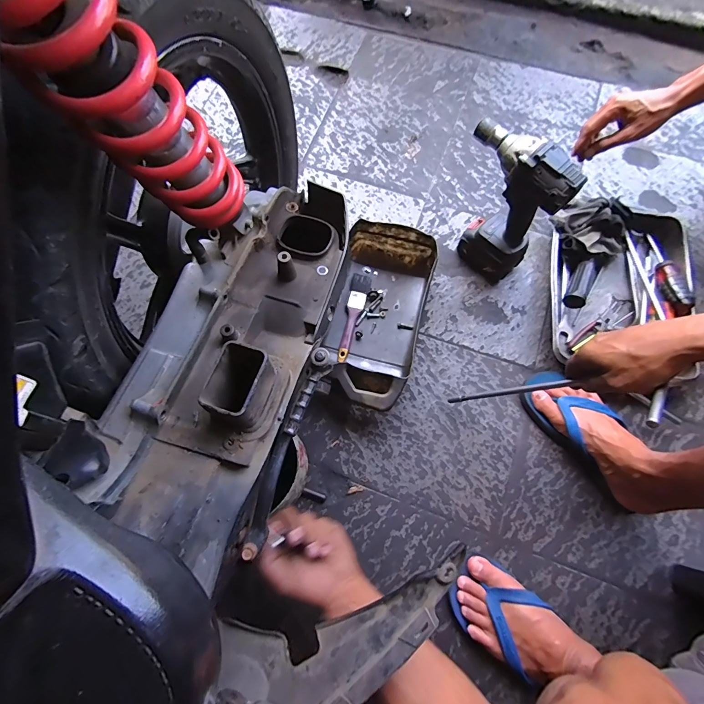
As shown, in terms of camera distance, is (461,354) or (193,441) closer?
(193,441)

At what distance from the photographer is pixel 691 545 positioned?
55.0cm

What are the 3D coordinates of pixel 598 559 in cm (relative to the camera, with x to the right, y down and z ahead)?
(39.8, 33.5, 55.0)

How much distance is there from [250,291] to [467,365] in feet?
1.486

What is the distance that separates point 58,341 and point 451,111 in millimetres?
934

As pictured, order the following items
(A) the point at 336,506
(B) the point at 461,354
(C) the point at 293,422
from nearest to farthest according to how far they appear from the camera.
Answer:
(C) the point at 293,422
(A) the point at 336,506
(B) the point at 461,354

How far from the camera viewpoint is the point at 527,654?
473 mm

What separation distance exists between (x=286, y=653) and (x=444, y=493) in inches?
12.68

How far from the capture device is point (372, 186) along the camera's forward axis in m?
0.764

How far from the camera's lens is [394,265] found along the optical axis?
2.328 ft

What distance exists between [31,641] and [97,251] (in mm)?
239

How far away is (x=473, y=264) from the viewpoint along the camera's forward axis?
693 mm

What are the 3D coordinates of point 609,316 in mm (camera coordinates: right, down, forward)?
(495, -69, 654)

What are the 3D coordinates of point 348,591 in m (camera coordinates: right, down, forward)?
(-0.004, 0.279, 0.398)

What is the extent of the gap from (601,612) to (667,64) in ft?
4.332

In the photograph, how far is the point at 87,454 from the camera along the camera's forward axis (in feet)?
0.770

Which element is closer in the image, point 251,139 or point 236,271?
point 236,271

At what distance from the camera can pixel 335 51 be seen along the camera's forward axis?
0.891 meters

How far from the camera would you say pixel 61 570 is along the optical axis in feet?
0.393

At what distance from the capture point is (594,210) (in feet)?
2.153

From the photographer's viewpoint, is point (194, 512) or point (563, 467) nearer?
point (194, 512)

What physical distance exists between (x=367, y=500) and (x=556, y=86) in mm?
1053

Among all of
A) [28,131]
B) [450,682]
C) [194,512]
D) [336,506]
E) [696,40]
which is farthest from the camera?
[696,40]
